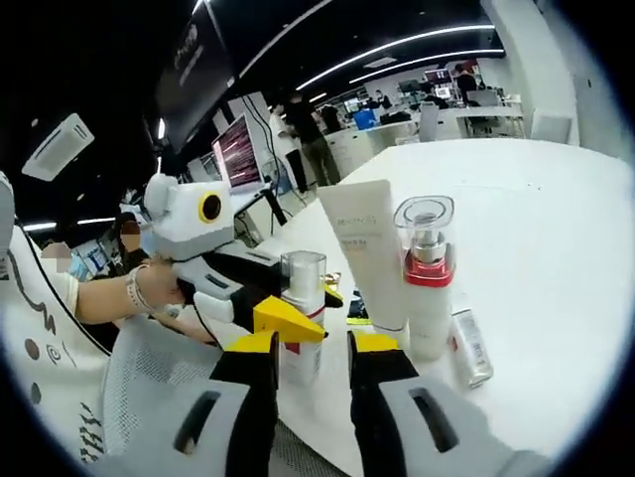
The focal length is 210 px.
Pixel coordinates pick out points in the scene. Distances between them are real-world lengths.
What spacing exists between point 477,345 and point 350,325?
16.6cm

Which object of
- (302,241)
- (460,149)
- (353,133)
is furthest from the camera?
(353,133)

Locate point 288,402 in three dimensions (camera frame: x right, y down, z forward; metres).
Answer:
(-0.031, 0.193, 0.191)

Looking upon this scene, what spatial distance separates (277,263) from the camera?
0.628 feet

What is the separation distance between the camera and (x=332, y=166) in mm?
2976

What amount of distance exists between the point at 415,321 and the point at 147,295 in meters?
0.28

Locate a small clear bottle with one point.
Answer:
[469, 348]

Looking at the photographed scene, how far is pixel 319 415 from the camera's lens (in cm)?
16.5

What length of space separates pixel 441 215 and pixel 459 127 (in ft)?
7.71

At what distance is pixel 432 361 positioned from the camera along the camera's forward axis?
170 millimetres

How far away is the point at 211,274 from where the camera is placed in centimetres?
15.1

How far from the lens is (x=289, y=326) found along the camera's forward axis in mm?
126

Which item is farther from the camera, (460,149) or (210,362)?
(460,149)

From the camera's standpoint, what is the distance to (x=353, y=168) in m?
2.76

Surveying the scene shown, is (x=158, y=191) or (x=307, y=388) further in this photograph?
(x=307, y=388)

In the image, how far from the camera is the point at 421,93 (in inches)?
138.13

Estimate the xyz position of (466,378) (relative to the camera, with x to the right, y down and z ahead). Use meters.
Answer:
(0.139, 0.127, 0.121)

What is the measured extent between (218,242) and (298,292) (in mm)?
97
